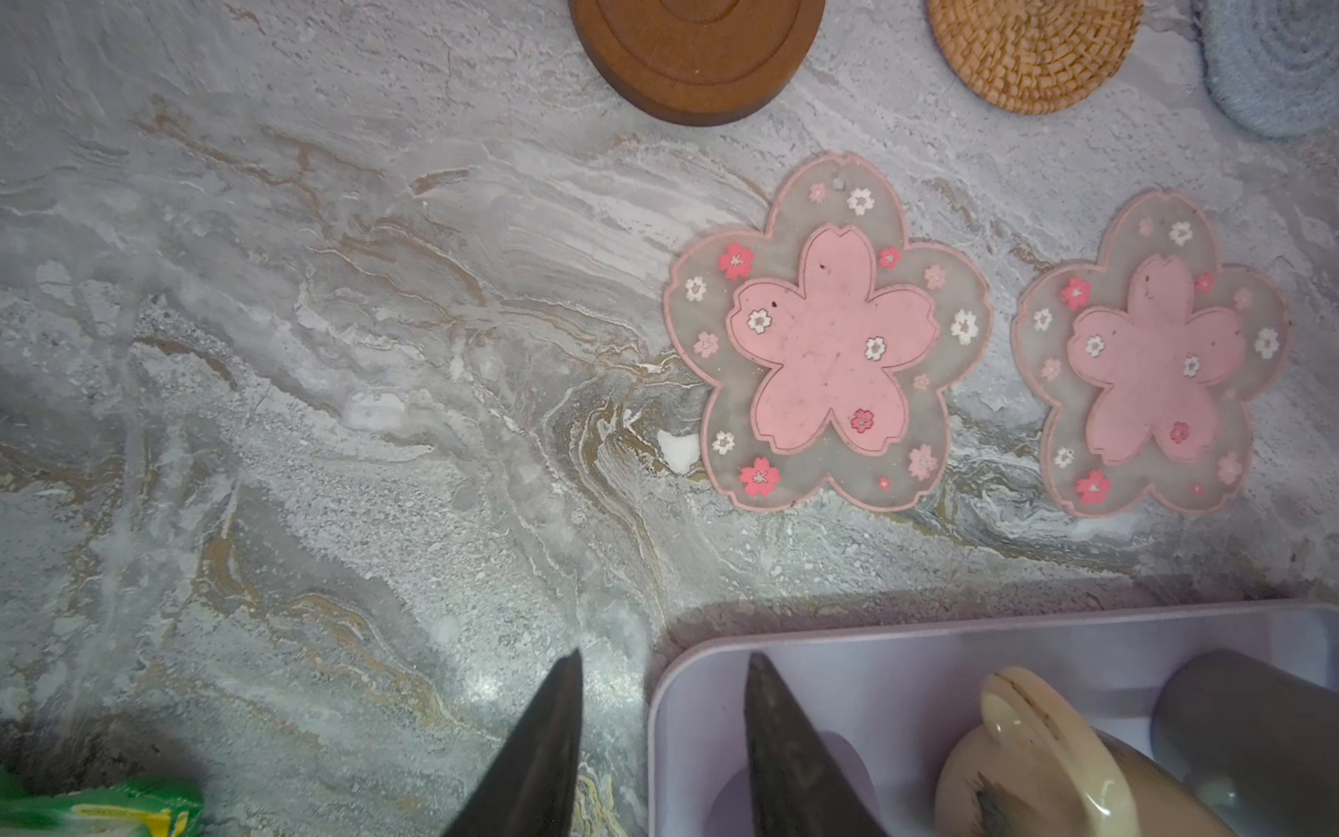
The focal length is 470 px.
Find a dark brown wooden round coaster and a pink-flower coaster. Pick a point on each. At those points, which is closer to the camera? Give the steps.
Dark brown wooden round coaster: at (699, 62), depth: about 19.5 cm
Pink-flower coaster: at (830, 323), depth: about 21.6 cm
Compare the depths: 19.5 < 21.6
Closer to the camera: dark brown wooden round coaster
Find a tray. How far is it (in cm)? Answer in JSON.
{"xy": [886, 687], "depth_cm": 22.8}
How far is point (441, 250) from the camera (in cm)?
19.6
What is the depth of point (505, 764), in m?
0.066
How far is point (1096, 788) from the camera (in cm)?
15.5
